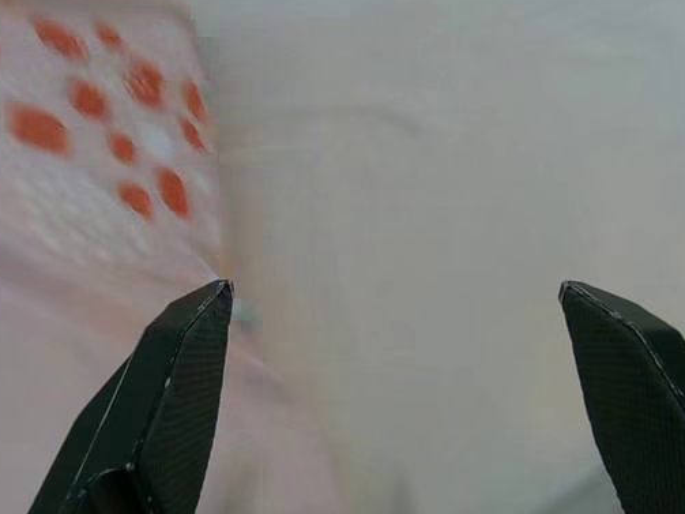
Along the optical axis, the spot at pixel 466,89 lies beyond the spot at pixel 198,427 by 0.395 m.
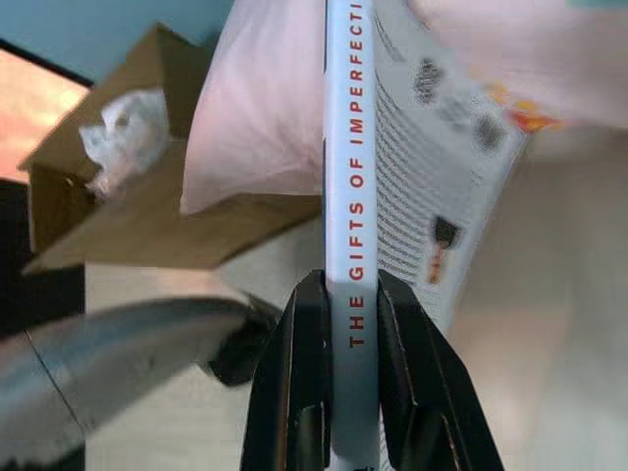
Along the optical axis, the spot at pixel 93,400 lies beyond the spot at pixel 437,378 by 0.240 m.
